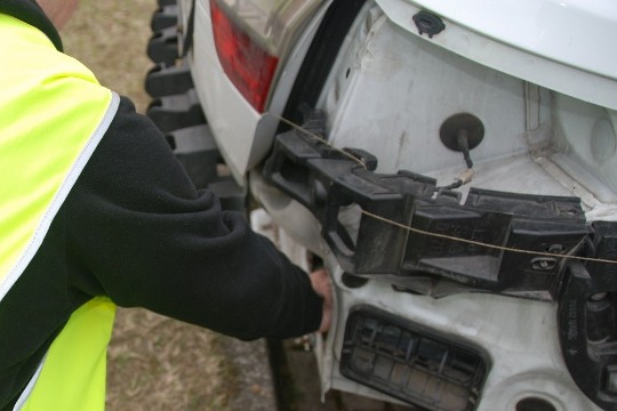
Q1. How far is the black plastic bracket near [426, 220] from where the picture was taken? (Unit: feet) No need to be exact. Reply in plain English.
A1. Roughly 6 feet.

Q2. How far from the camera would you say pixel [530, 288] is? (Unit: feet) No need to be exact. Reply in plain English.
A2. 6 feet or so.

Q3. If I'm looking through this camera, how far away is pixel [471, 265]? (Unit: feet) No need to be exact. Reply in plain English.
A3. Close to 6 feet.

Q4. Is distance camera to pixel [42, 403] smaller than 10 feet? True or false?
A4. True

